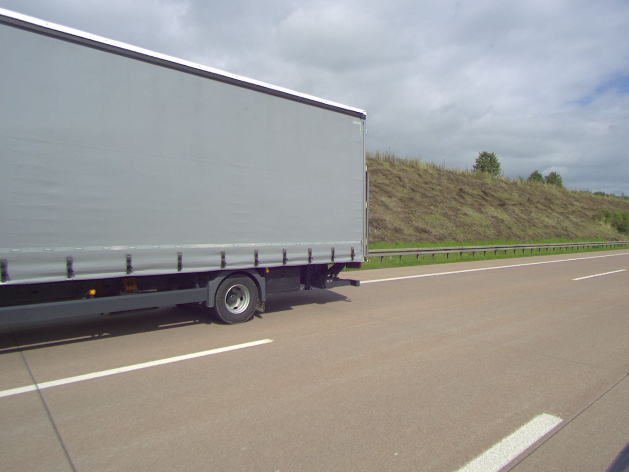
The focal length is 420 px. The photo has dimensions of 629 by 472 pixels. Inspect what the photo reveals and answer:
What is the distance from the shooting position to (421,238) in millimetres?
27781

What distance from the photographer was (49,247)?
4.92 meters

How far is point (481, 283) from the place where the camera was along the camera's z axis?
12080 mm

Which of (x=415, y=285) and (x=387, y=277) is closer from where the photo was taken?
(x=415, y=285)

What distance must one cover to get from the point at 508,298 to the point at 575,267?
412 inches

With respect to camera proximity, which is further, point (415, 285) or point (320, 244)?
point (415, 285)

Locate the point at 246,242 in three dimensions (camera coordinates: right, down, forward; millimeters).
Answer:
(-1105, 92, 6703)

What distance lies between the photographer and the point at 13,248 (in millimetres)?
4688

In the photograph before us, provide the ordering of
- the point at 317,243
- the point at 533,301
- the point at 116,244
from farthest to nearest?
the point at 533,301 → the point at 317,243 → the point at 116,244

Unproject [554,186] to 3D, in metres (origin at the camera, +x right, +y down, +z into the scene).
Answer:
(41.00, -8.17, 70.89)

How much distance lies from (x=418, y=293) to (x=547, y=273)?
7.49 meters

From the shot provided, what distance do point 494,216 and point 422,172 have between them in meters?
8.10

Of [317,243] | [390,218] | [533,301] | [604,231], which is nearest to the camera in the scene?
[317,243]

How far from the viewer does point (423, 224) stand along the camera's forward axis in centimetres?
3024

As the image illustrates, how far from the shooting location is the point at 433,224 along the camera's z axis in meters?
31.0

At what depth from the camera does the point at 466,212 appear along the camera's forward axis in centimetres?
3713

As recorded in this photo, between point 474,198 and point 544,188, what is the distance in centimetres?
3114

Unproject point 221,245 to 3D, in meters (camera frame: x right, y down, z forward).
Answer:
(-1.43, 0.14, 6.40)

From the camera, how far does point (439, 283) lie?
11.8 metres

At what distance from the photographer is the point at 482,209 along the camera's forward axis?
39.8 metres

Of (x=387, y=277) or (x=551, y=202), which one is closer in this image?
(x=387, y=277)

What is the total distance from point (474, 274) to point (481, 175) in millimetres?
43563

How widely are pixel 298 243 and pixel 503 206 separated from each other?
41785 millimetres
